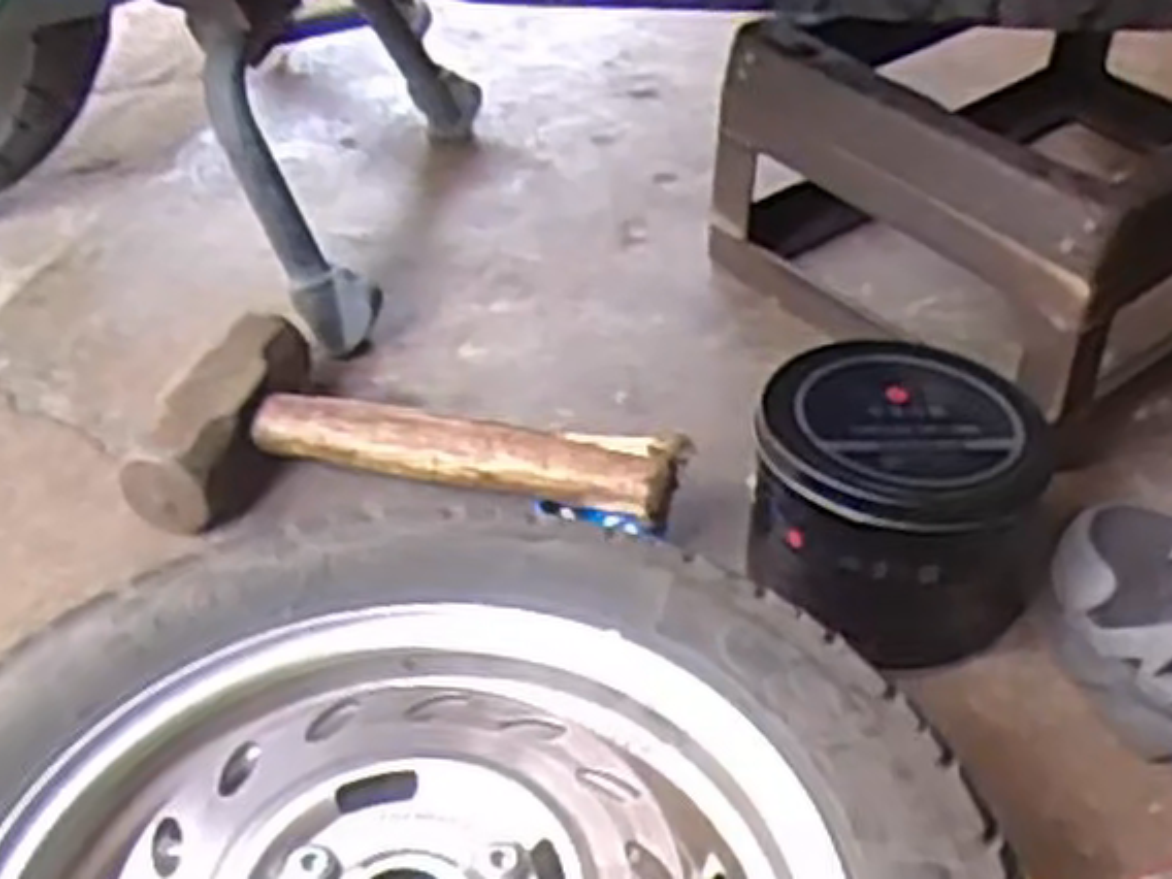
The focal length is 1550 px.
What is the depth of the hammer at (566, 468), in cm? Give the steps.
Edges: (126, 457), (693, 450)
Real size across the view ≈ 27.5 cm
Size in pixels = √((693 - 126)² + (457 - 450)²) = 567 px
Distance = focal length × real size / size in pixels = 1550 × 27.5 / 567 = 75.2 cm
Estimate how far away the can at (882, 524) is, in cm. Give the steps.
Edges: (901, 341), (901, 669)
Real size across the view ≈ 14.8 cm
Size in pixels = 669 - 341 = 328 px
Distance = focal length × real size / size in pixels = 1550 × 14.8 / 328 = 69.9 cm
